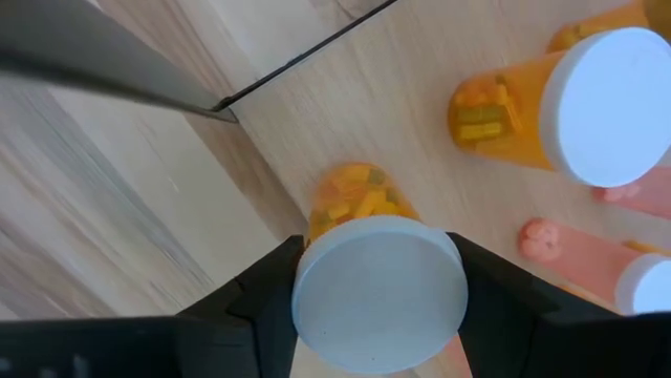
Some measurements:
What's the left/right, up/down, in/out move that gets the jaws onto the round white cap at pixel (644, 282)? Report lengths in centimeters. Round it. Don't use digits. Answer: ten centimetres to the right, one centimetre down, zero centimetres forward
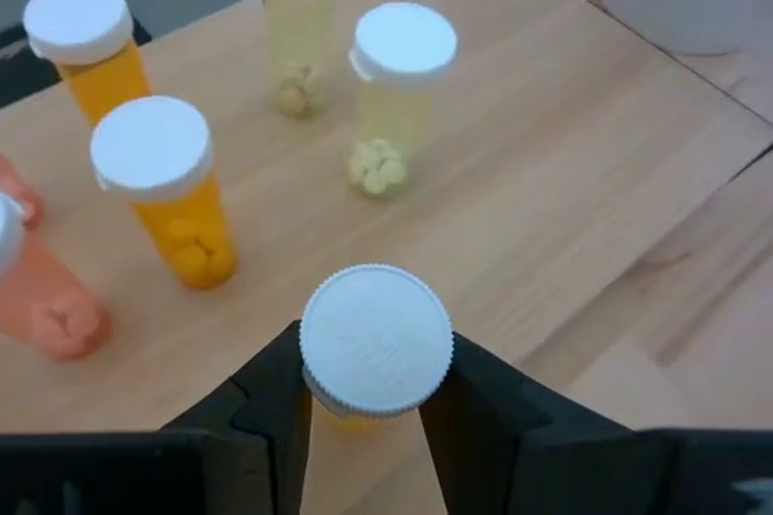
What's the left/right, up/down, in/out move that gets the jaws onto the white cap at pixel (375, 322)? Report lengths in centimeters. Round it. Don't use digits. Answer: zero centimetres to the right, two centimetres up, two centimetres back
